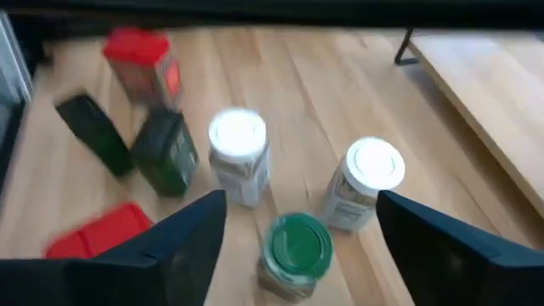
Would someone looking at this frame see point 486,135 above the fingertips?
yes
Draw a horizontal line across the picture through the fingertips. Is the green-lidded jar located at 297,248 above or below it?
below
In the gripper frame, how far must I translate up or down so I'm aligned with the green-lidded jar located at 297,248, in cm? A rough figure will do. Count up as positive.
-6
